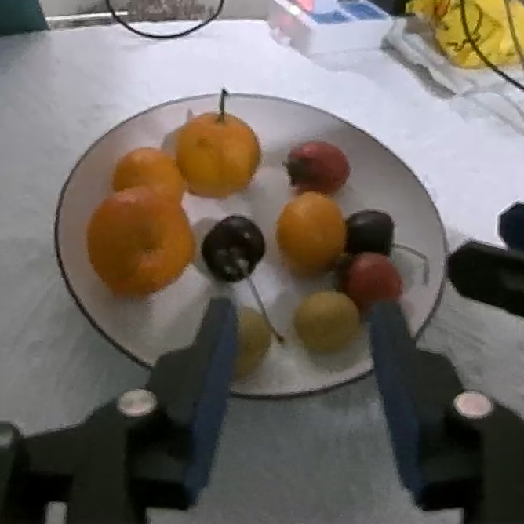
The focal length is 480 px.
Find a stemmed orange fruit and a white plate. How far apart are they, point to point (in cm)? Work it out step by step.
Stemmed orange fruit: pixel (217, 155), depth ≈ 22.5 cm
White plate: pixel (405, 175), depth ≈ 25.2 cm
Offset in the image plane ≈ 9.5 cm
Depth offset = 25.2 - 22.5 = 2.7 cm
Total distance = √(offset in the image plane² + depth offset²) = √(9.5² + 2.7²) = 9.9 cm
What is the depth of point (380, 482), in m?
0.161
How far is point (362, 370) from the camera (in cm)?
16.7
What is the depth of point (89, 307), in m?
0.165
